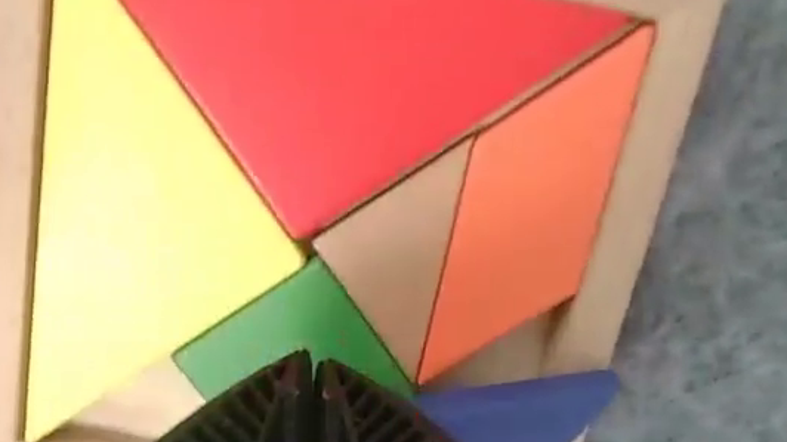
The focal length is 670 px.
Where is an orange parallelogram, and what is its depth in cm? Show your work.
Position in the image: (533, 198)
Edges: (464, 184), (596, 223)
Span in the image = sqrt((596 - 464)^2 + (223 - 184)^2) = 138 px
Physical span: about 2.5 cm
Distance = focal length * physical span / span in the image = 670 * 2.5 / 138 = 12.1 cm
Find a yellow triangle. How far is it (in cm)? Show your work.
Position in the image: (127, 243)
Edges: (40, 185), (262, 199)
Span in the image = sqrt((262 - 40)^2 + (199 - 185)^2) = 222 px
Physical span: about 4.1 cm
Distance = focal length * physical span / span in the image = 670 * 4.1 / 222 = 12.4 cm
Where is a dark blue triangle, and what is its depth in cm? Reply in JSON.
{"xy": [511, 420], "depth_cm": 12.1}
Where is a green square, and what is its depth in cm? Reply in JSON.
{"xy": [296, 337], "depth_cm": 12.9}
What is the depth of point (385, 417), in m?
0.108
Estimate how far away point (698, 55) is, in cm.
11.4
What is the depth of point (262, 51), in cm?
11.6
